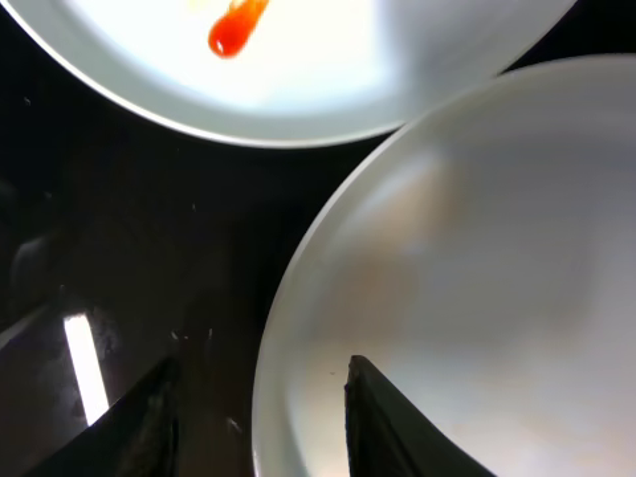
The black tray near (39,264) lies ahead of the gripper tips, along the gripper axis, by 0.05 m.
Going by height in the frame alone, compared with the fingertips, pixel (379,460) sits lower.
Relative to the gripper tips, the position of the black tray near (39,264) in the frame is higher.
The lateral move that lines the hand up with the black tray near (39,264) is 0.07 m left.
